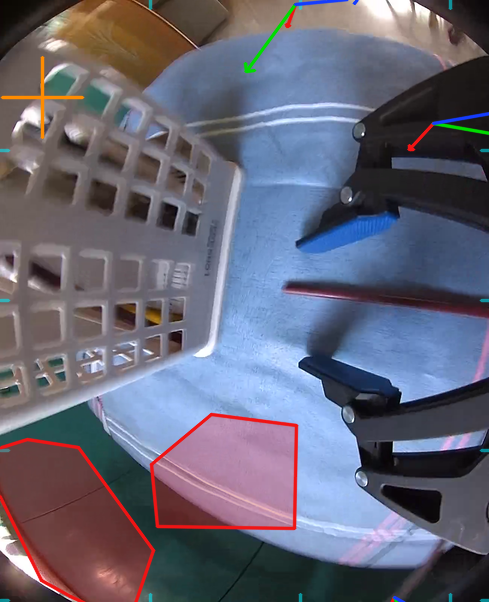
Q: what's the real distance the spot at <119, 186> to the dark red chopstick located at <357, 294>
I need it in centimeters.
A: Somewhere around 12.2 cm.
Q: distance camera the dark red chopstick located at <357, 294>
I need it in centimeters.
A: 11.5 cm.
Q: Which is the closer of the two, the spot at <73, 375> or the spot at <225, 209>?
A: Closer: the spot at <73, 375>
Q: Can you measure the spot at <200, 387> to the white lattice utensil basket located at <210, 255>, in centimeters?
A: Roughly 10.2 cm.
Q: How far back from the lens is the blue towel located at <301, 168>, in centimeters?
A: 12.4 cm.
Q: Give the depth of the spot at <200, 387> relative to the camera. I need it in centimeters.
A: I'd say 16.8 cm.
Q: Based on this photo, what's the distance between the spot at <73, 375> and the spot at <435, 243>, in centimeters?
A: approx 17.9 cm
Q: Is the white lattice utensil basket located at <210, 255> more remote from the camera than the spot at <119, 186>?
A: Yep.
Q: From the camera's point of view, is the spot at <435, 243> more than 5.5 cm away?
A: Yep.
